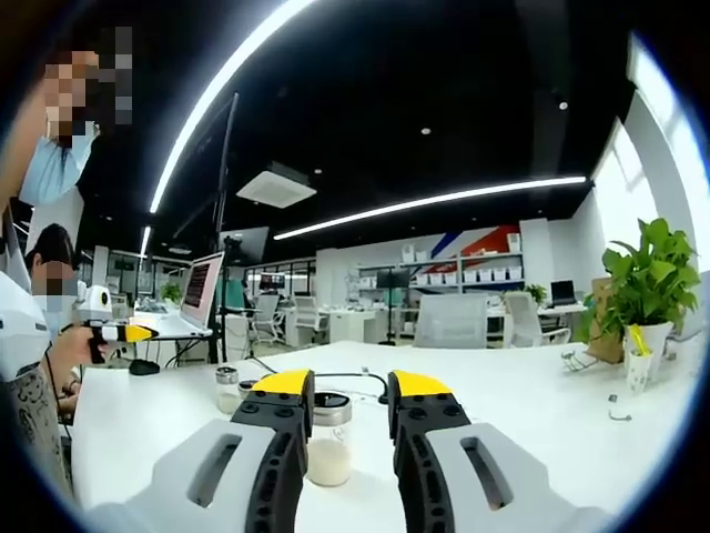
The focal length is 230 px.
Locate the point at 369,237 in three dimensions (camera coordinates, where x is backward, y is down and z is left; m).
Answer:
(-5.707, -0.693, -0.430)

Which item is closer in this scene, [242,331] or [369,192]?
[242,331]

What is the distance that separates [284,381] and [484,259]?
5222 millimetres

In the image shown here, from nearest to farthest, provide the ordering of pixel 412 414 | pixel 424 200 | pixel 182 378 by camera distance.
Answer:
pixel 412 414, pixel 182 378, pixel 424 200

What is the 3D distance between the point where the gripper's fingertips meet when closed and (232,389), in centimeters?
36.9

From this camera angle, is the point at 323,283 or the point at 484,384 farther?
the point at 323,283

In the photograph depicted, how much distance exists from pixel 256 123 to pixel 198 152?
193.3cm

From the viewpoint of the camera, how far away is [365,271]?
218.25 inches

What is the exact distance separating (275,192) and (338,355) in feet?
9.72

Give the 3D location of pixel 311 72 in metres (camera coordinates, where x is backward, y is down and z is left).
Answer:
(-1.560, -1.741, 0.372)

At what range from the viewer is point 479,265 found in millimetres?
4495

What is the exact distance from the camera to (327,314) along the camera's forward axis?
3763mm

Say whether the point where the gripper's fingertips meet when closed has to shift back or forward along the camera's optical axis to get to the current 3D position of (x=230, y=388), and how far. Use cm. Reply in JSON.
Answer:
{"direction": "forward", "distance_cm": 22.0}

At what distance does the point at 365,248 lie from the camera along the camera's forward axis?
18.760 ft

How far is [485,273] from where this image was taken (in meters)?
4.30

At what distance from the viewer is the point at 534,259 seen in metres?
3.67

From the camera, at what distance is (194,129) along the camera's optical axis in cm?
174.0

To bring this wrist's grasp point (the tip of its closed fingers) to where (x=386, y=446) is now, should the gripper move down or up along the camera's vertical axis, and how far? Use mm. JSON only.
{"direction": "down", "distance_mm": 222}

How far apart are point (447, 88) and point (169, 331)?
2.72 metres

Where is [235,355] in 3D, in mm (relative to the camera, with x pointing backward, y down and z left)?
(-1858, 837, 1078)

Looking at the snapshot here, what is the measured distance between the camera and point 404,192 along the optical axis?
3975mm

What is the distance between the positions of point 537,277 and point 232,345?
5078 millimetres

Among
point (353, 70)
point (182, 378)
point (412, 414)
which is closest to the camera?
point (412, 414)

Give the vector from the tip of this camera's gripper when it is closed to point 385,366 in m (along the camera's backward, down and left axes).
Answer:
(-0.618, 0.294, -0.102)

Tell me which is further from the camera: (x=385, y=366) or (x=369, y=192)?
(x=369, y=192)

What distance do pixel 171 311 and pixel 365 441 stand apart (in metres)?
2.43

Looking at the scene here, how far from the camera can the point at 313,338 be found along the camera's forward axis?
154.68 inches
